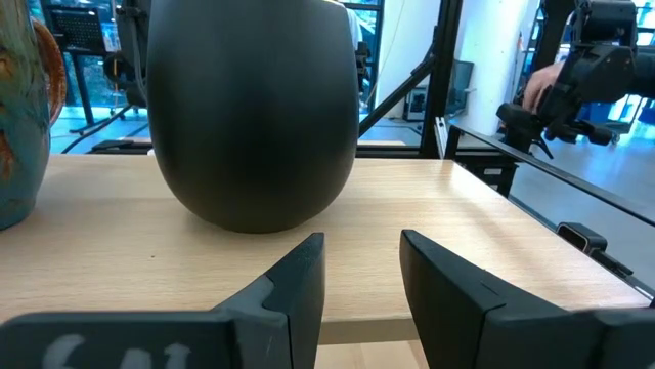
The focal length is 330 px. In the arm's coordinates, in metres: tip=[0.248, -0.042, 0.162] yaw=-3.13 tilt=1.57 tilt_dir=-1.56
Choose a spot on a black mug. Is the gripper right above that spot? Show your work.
Black mug: at (254, 113)
Going straight down, the gripper lands at: (352, 332)
Error right in the picture ≈ -0.045 m
Error up in the picture ≈ 0.042 m
Picture right, in the arm's axes = (cos(yaw), sin(yaw)) = (cos(-3.13), sin(-3.13)) = (-1.000, -0.012)
Picture up, in the arm's axes = (-sin(yaw), cos(yaw)) = (0.012, -1.000)
Move = error right × picture right + error up × picture up = -0.045 × (-1.000, -0.012) + 0.042 × (0.012, -1.000) = (0.046, -0.041) m
Target = tip + move = (0.248, -0.042) + (0.046, -0.041) = (0.294, -0.083) m
Length of the move = √(0.046² + (-0.041)²) = 0.062 m
Lined up (within 0.02 m)? 0.062 ≥ 0.02, so no
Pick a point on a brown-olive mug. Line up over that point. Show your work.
Brown-olive mug: at (18, 113)
Going straight down, the gripper lands at: (352, 332)
Error right in the picture ≈ -0.155 m
Error up in the picture ≈ 0.058 m
Picture right, in the arm's axes = (cos(yaw), sin(yaw)) = (cos(-3.13), sin(-3.13)) = (-1.000, -0.012)
Picture up, in the arm's axes = (-sin(yaw), cos(yaw)) = (0.012, -1.000)
Move = error right × picture right + error up × picture up = -0.155 × (-1.000, -0.012) + 0.058 × (0.012, -1.000) = (0.156, -0.056) m
Target = tip + move = (0.248, -0.042) + (0.156, -0.056) = (0.404, -0.098) m
Length of the move = √(0.156² + (-0.056)²) = 0.166 m
Lined up already (within 0.02 m)? 0.166 ≥ 0.02, so no
